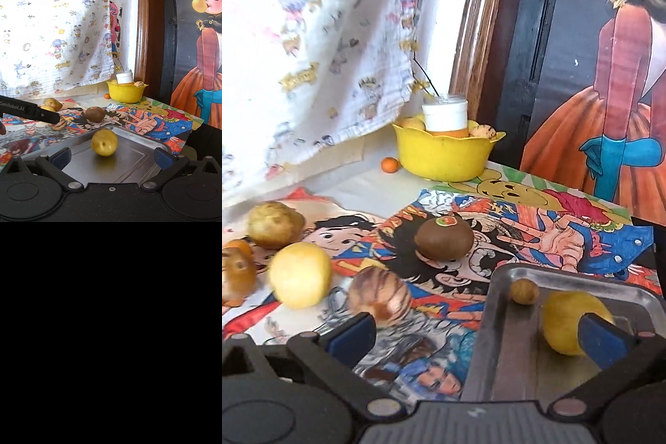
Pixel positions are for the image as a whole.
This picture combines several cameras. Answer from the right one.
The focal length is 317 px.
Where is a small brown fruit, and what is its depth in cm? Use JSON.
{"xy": [523, 291], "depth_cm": 30.5}
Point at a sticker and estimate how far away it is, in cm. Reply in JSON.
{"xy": [446, 221], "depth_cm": 34.0}
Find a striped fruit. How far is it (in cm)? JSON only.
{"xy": [379, 297], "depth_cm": 22.7}
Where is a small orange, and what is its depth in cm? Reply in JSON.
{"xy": [390, 165], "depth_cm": 58.4}
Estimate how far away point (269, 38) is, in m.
0.214
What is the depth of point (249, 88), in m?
0.221
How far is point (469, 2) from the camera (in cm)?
57.3
